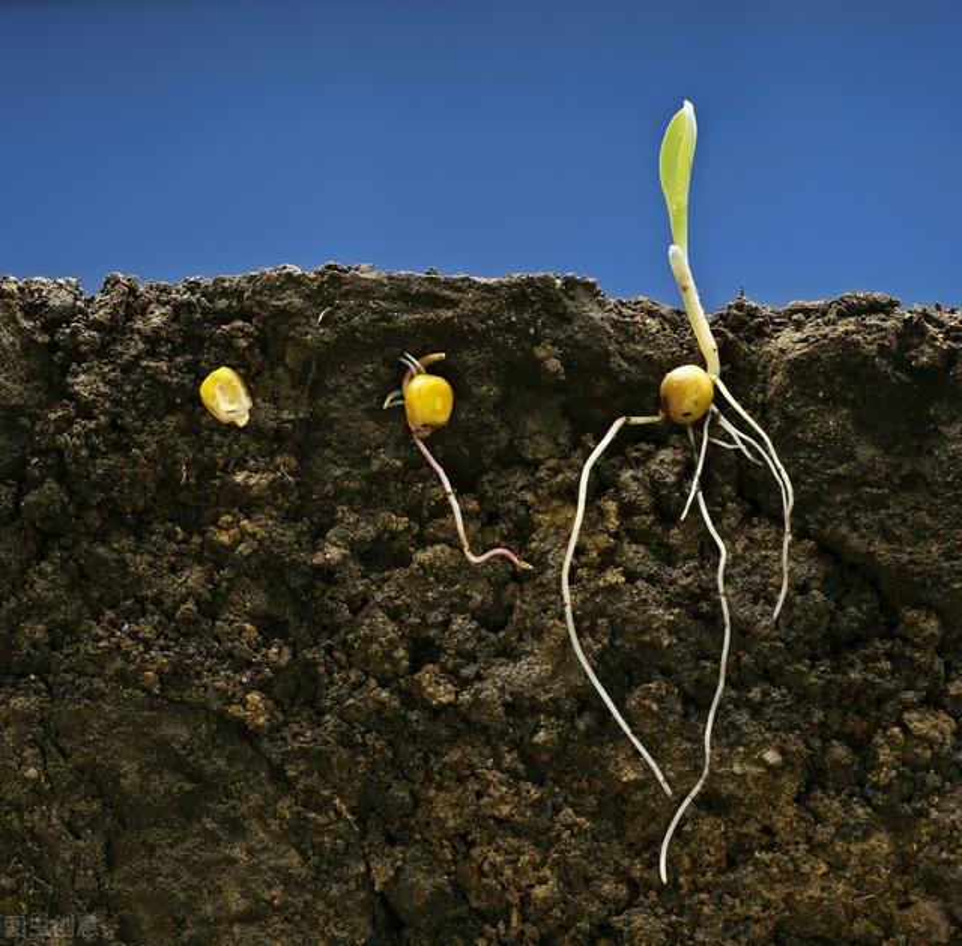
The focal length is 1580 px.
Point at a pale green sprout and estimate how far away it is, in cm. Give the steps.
Pixel: (675, 408)
Endpoints: (663, 877), (693, 107)
Size in pixels = sqrt((693 - 663)^2 + (877 - 107)^2) = 771 px
True size: about 13.6 cm
Depth = focal length * true size / size in pixels = 1580 * 13.6 / 771 = 27.9 cm
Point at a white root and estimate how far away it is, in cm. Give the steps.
Pixel: (717, 689)
Endpoints: (663, 883), (690, 432)
Size in pixels = sqrt((690 - 663)^2 + (883 - 432)^2) = 452 px
True size: about 7.7 cm
Depth = focal length * true size / size in pixels = 1580 * 7.7 / 452 = 26.9 cm
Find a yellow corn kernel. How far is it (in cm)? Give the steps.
Pixel: (427, 403)
Endpoints: (423, 435), (432, 375)
Size in pixels = sqrt((432 - 423)^2 + (435 - 375)^2) = 61 px
True size: about 1.1 cm
Depth = focal length * true size / size in pixels = 1580 * 1.1 / 61 = 28.5 cm
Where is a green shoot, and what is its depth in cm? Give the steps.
Pixel: (680, 223)
Endpoints: (686, 100), (713, 376)
Size in pixels = sqrt((713 - 686)^2 + (376 - 100)^2) = 277 px
True size: about 4.9 cm
Depth = focal length * true size / size in pixels = 1580 * 4.9 / 277 = 27.9 cm
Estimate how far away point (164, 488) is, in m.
0.279
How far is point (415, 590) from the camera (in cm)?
27.6
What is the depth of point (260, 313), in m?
0.279
